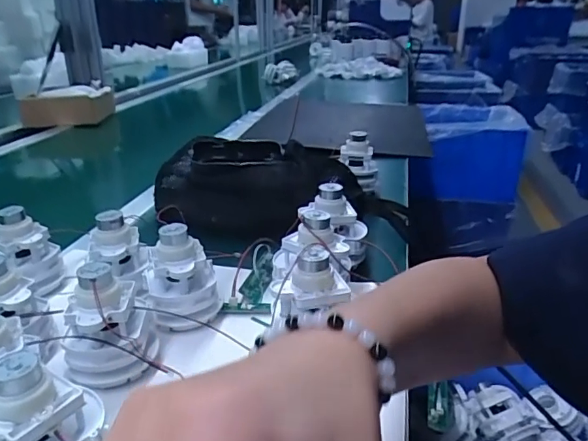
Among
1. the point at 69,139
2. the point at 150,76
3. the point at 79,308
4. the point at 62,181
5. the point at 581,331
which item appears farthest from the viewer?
the point at 150,76

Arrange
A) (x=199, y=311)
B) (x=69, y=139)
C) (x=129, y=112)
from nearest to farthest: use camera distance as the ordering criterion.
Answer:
(x=199, y=311) → (x=69, y=139) → (x=129, y=112)

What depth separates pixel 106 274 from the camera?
33.8 cm

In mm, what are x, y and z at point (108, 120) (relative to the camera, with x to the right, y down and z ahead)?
(-505, -273, 1293)

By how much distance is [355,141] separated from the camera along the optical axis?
2.320 ft

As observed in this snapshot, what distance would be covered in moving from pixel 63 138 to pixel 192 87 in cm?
129.5

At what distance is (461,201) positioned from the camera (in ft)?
6.758

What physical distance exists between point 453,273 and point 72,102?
1.076 meters

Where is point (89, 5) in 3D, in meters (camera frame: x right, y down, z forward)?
(-0.530, -0.558, 1.227)

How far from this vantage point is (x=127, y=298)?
0.345 metres

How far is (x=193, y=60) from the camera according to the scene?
2519 millimetres

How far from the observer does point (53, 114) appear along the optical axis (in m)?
1.144

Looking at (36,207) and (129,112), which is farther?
(129,112)

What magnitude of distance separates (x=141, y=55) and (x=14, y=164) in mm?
1668

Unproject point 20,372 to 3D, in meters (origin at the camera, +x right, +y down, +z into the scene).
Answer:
(-0.142, 0.079, 0.242)

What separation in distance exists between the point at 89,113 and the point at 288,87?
904 mm

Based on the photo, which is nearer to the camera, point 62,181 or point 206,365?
point 206,365

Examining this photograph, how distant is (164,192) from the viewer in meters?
0.639

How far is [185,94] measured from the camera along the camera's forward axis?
2388 millimetres

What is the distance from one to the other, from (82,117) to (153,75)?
1.656m

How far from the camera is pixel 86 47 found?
1303mm

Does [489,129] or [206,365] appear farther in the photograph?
[489,129]

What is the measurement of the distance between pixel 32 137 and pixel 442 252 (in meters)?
1.543
